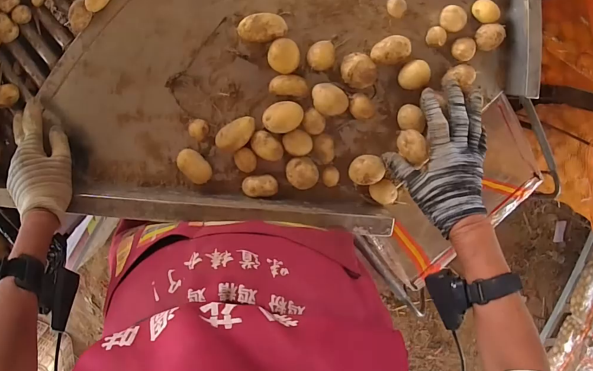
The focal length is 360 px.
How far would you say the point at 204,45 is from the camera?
0.396 m

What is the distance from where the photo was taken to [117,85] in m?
0.392

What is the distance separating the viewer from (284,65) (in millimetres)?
389

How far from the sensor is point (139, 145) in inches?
16.48

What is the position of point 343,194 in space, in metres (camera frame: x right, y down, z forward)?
(0.060, 0.011, 0.459)

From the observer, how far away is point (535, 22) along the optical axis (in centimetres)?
36.1

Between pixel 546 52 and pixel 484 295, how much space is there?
2.873 feet

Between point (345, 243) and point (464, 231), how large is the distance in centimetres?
13.7

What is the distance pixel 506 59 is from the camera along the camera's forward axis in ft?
1.384

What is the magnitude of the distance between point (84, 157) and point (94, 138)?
0.095 feet

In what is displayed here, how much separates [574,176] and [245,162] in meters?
0.801

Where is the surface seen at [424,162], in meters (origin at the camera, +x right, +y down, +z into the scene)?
(0.150, -0.029, 0.409)

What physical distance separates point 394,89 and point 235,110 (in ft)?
0.652

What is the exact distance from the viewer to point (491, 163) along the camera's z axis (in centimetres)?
113.3

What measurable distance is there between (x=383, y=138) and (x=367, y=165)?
0.185 feet

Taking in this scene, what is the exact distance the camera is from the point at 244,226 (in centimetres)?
33.3

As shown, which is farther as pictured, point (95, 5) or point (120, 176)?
point (120, 176)

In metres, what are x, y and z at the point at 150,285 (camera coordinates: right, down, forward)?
(-0.126, 0.082, 0.283)

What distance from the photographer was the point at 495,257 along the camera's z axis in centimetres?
36.1
